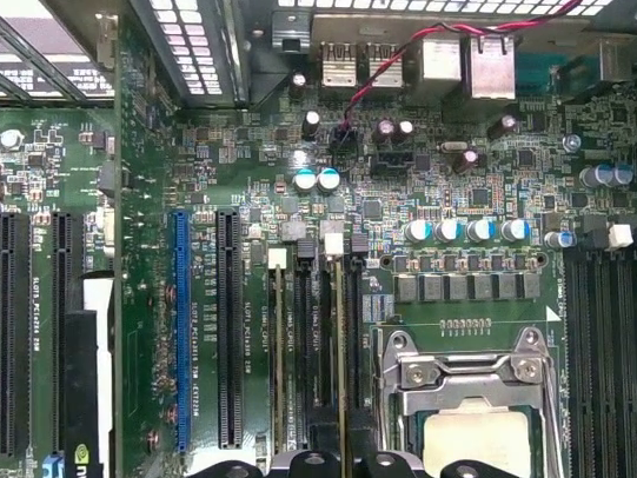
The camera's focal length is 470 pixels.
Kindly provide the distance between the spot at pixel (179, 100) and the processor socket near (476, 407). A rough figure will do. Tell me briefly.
Looks like 17 centimetres.
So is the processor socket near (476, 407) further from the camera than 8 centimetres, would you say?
yep
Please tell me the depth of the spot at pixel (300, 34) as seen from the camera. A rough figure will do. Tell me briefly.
The spot at pixel (300, 34) sits about 17 centimetres away.
